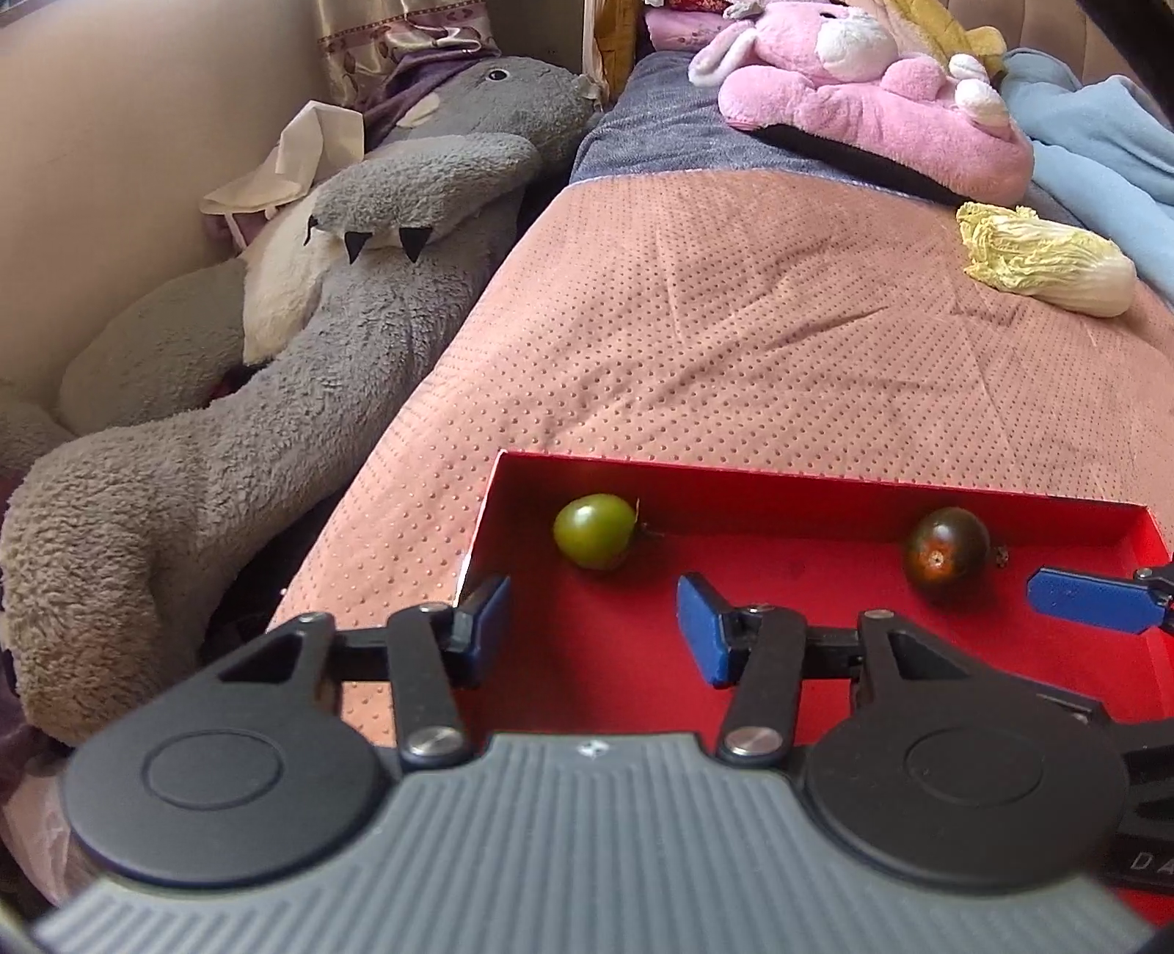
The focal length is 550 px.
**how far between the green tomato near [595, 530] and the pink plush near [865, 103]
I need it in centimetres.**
51.7 cm

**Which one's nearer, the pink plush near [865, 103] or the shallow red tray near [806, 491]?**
the shallow red tray

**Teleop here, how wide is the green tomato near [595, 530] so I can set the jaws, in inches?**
1.0 in

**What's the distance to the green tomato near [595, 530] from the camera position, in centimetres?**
17.8 cm

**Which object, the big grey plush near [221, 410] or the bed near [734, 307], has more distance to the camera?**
the big grey plush

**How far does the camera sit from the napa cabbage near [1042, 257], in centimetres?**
32.5 cm

